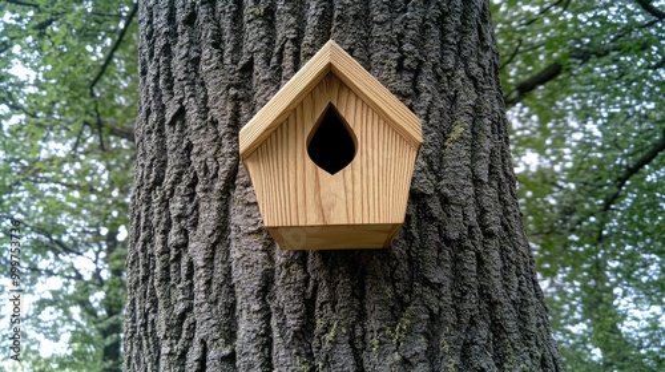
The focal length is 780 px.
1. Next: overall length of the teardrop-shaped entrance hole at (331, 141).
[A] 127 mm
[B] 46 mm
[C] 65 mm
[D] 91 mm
[D]
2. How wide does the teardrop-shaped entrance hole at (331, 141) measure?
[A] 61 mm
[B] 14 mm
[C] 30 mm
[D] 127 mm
[A]
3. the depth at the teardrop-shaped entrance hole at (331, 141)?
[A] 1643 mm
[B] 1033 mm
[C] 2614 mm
[B]
